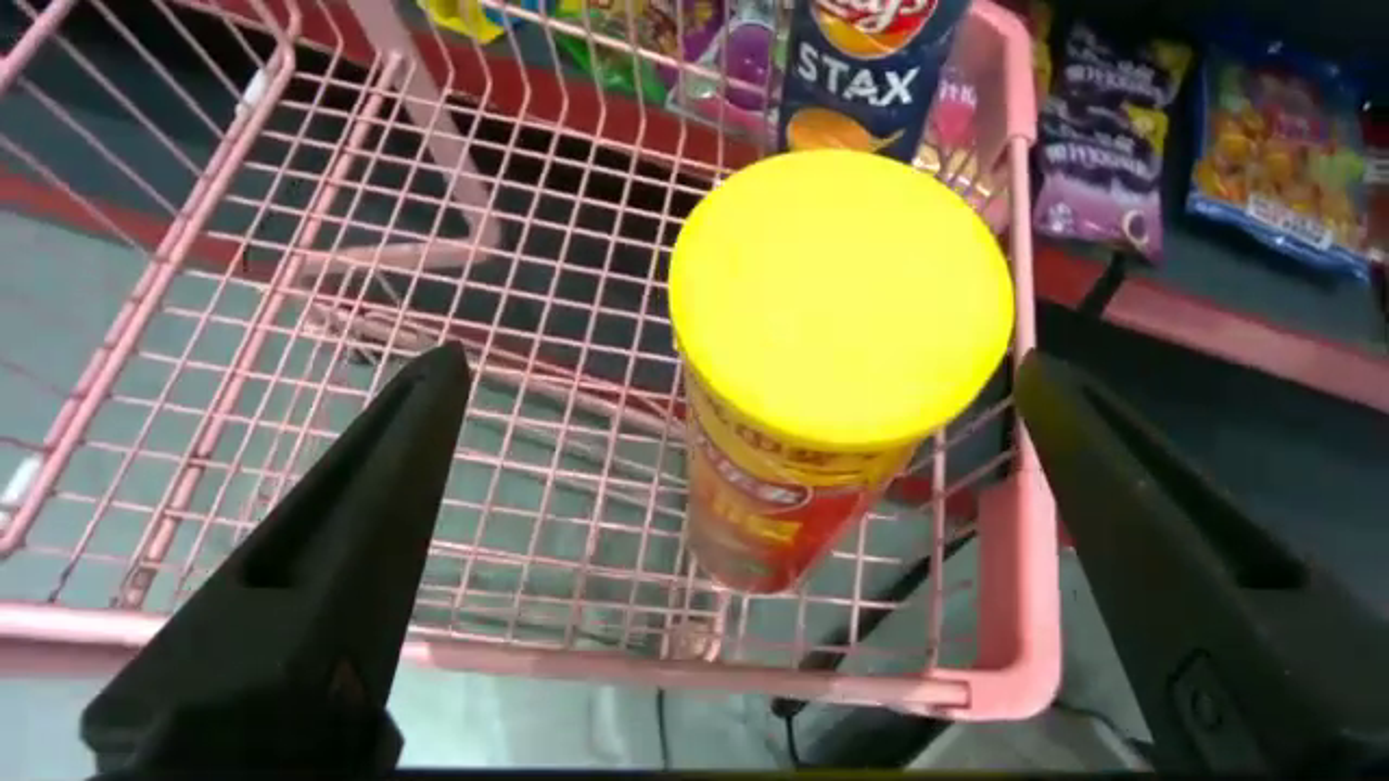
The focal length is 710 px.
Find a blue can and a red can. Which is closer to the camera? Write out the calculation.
Blue can: pixel (871, 63), depth ≈ 27.2 cm
Red can: pixel (836, 326), depth ≈ 14.2 cm
Depths: 14.2 < 27.2
Closer: red can
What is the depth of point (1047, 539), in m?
0.232
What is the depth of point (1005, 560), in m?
0.238
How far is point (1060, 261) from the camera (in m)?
0.561
